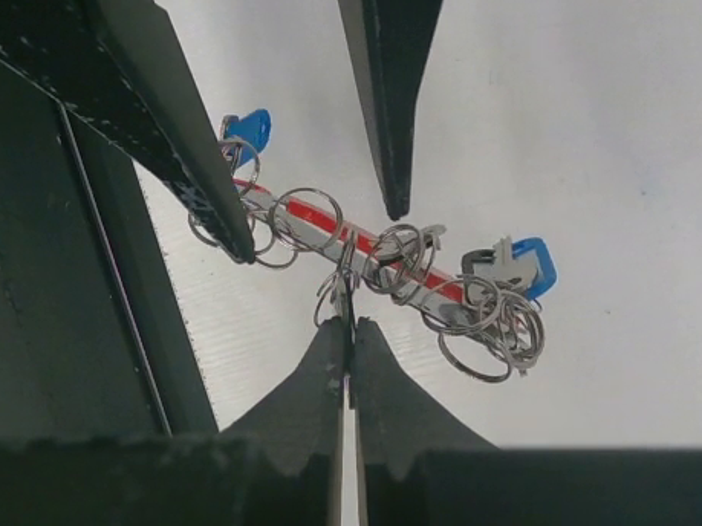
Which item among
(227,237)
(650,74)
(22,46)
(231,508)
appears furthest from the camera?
(650,74)

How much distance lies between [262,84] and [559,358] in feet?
0.83

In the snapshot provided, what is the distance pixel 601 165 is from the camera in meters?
0.37

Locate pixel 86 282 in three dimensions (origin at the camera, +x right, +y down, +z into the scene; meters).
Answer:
(-0.166, 0.012, 0.373)

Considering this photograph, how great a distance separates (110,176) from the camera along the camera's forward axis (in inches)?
14.64

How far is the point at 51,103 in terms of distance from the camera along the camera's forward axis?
36.5 cm

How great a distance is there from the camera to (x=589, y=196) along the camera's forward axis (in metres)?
0.37

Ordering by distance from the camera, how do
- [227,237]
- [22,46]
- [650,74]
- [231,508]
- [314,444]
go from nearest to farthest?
1. [231,508]
2. [314,444]
3. [22,46]
4. [227,237]
5. [650,74]

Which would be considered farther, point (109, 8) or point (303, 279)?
point (303, 279)

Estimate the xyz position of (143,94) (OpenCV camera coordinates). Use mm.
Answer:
(-39, -32, 113)

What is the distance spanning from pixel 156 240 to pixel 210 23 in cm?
13.7

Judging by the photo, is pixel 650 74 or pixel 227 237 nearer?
pixel 227 237

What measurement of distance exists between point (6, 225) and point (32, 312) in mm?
56

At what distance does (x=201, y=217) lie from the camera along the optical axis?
0.15m

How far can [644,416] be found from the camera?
14.98 inches

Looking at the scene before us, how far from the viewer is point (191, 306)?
14.84 inches

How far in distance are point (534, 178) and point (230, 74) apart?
198mm

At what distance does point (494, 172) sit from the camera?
1.213 feet

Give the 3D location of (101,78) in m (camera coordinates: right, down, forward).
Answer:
(-0.045, -0.033, 0.107)

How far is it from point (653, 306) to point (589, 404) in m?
0.07

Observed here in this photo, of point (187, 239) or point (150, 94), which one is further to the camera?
point (187, 239)

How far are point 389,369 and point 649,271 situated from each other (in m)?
0.32

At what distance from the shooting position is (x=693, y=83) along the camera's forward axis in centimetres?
36.6
